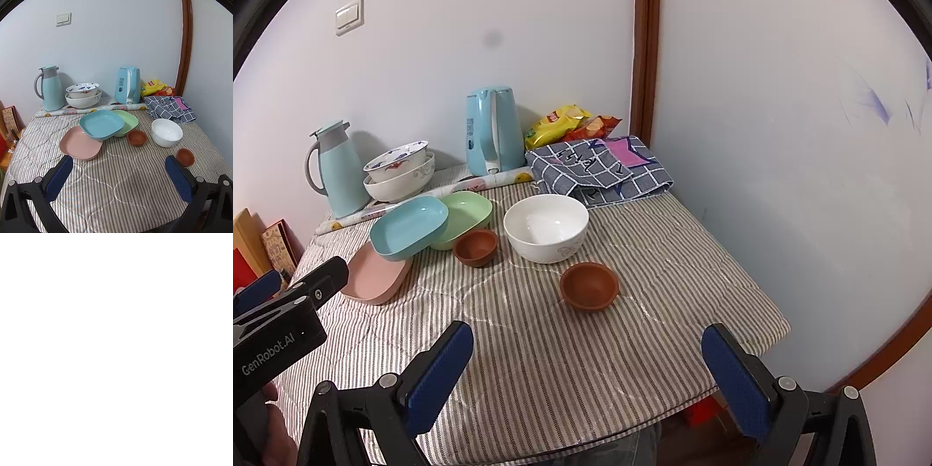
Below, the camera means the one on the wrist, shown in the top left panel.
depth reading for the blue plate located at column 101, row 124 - 40.2 centimetres
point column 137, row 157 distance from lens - 32.5 centimetres
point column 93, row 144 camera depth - 35.5 centimetres
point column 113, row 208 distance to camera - 19.4 centimetres
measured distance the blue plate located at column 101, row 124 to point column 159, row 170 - 25.3 centimetres
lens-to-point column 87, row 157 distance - 29.6 centimetres
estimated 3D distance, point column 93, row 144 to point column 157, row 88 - 49.3 centimetres
